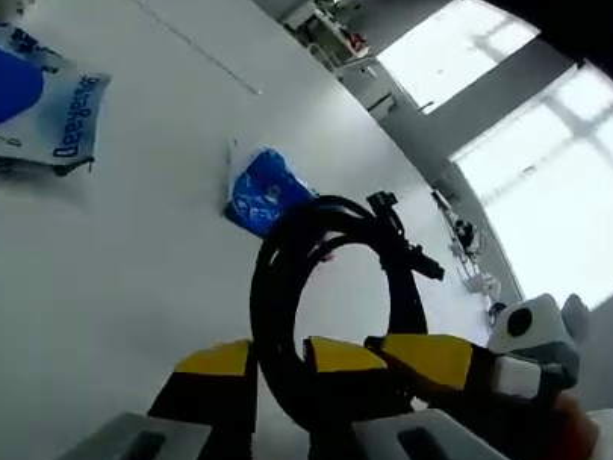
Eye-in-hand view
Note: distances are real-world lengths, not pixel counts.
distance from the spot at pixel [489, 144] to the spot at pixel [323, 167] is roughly 2541 mm
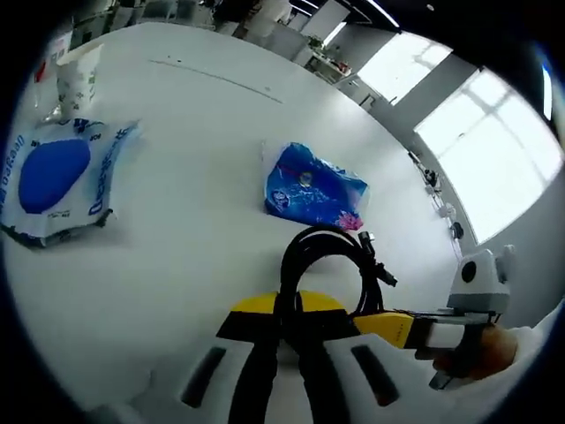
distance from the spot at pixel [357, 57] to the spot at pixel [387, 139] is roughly 4252 mm
